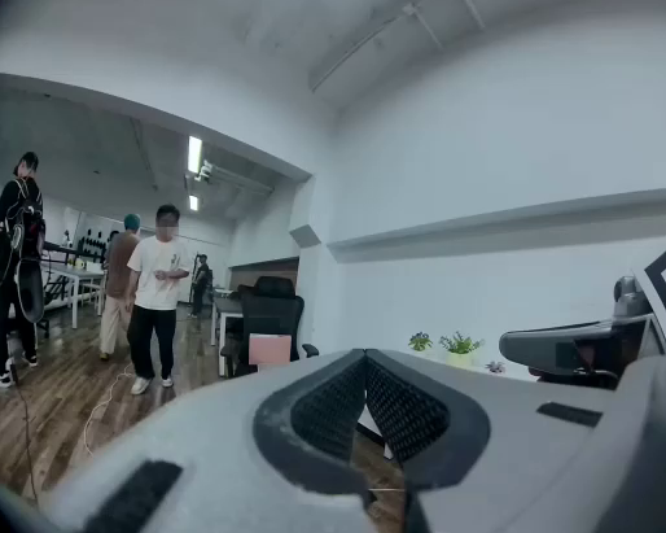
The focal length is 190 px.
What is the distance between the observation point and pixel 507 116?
1.957 ft

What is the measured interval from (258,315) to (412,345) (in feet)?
3.895

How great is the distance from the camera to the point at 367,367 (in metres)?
0.101

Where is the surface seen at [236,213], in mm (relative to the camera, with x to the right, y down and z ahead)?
(-2710, -1434, 5150)

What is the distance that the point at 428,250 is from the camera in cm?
108.2

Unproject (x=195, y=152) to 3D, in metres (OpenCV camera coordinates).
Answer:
(-2.177, -1.685, 2.461)

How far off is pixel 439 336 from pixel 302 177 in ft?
5.878

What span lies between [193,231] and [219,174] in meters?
2.590

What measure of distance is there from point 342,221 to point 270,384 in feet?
5.057

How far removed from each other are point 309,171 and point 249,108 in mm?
791

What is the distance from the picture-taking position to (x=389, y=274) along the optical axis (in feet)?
4.250

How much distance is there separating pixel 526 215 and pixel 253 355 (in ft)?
6.321

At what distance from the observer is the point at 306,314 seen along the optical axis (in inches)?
66.65

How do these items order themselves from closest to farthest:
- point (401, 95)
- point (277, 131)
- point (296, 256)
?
point (401, 95) < point (277, 131) < point (296, 256)

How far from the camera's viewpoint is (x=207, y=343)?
292.3 cm

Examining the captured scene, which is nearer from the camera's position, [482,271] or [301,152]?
[482,271]

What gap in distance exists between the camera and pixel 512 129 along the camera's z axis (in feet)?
1.906

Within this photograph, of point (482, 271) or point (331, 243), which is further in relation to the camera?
point (331, 243)

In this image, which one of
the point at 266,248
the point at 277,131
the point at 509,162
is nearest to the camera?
the point at 509,162

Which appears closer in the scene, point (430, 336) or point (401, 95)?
point (430, 336)

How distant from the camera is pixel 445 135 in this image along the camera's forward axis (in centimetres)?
90.0

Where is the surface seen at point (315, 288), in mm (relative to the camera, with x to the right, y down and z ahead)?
(-149, 186, 1653)

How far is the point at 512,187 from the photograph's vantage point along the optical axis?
0.600 m
